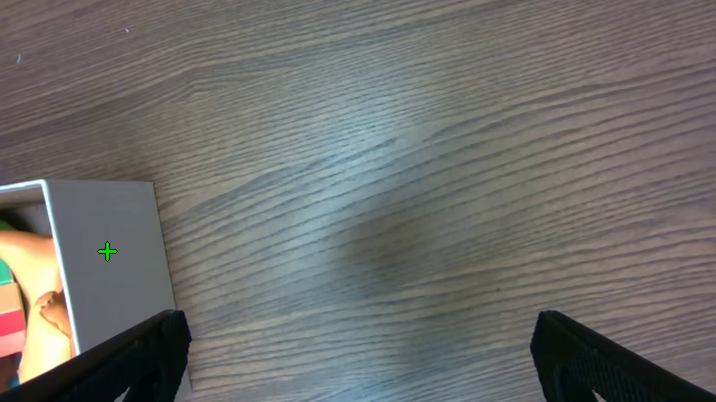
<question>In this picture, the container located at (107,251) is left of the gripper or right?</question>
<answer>left</answer>
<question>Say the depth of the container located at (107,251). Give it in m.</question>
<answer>0.243 meters</answer>
